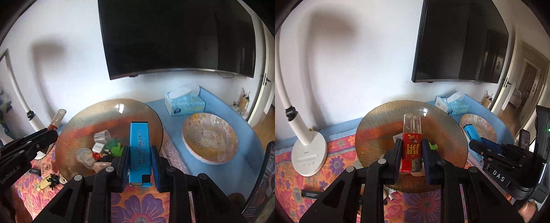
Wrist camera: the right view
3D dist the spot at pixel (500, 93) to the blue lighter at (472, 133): 165.7 centimetres.
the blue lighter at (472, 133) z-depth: 17.3 centimetres.
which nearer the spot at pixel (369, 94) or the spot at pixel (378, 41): The spot at pixel (378, 41).
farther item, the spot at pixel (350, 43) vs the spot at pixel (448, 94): The spot at pixel (448, 94).
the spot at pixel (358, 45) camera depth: 21.4 centimetres.
